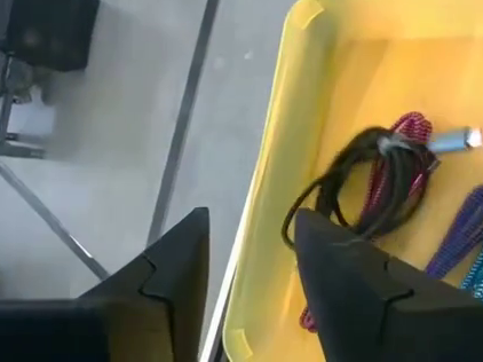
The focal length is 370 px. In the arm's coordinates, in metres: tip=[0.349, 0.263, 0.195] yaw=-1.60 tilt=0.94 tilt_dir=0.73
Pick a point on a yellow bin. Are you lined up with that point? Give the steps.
Yellow bin: at (443, 46)
Where the gripper would land if lowered vertically: (435, 240)
Error right in the image ≈ 0.026 m
Error up in the image ≈ 0.131 m
Image right, in the arm's axes = (cos(yaw), sin(yaw)) = (cos(-1.60), sin(-1.60)) = (-0.029, -1.000)
Image up, in the arm's axes = (-sin(yaw), cos(yaw)) = (1.000, -0.029)
Move = error right * image right + error up * image up = 0.026 * (-0.029, -1.000) + 0.131 * (1.000, -0.029) = (0.130, -0.030) m
Goal = tip + move = (0.349, 0.263) + (0.130, -0.030) = (0.479, 0.233) m
Distance to move = sqrt(0.130^2 + (-0.030)^2) = 0.133 m
Lined up (within 0.02 m)? 0.133 >= 0.02, so no
